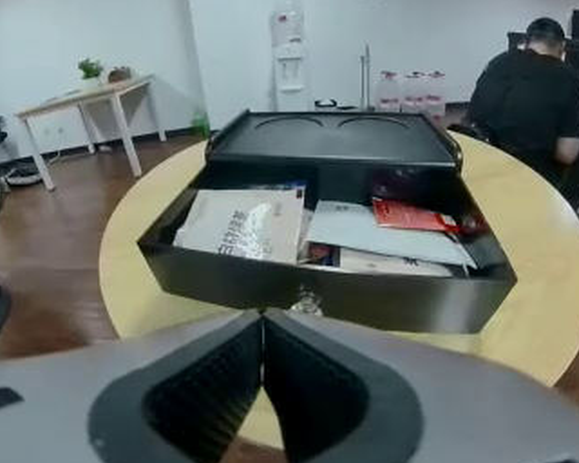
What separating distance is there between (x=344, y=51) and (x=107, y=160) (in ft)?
8.832

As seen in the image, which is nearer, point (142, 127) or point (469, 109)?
point (469, 109)

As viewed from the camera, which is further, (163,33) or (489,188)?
(163,33)

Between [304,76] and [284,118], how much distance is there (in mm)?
2346

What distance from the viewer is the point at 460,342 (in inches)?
6.57

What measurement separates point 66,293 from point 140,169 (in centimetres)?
122.7

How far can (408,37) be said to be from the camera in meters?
2.365

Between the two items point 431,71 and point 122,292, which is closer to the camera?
point 122,292

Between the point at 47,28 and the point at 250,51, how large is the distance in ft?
7.276

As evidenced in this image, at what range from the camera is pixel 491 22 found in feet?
7.450

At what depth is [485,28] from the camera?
7.578 ft

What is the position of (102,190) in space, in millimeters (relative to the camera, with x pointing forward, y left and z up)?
(1855, 1474, 277)

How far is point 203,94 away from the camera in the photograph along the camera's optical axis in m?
2.473

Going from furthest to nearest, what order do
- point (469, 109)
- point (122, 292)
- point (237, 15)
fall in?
point (237, 15), point (469, 109), point (122, 292)

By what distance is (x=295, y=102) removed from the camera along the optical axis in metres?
2.425

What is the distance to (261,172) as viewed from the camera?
0.821 ft

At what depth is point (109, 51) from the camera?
1.999m

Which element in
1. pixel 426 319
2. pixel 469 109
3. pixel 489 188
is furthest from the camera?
pixel 469 109

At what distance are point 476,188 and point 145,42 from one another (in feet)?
9.684

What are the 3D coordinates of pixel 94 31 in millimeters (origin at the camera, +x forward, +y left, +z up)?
(1837, 1916, 1914)

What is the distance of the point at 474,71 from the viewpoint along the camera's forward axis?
262.7 cm

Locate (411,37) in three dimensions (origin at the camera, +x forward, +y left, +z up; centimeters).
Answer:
(236.5, -137.2, 200.9)

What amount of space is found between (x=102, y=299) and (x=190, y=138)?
2018 millimetres
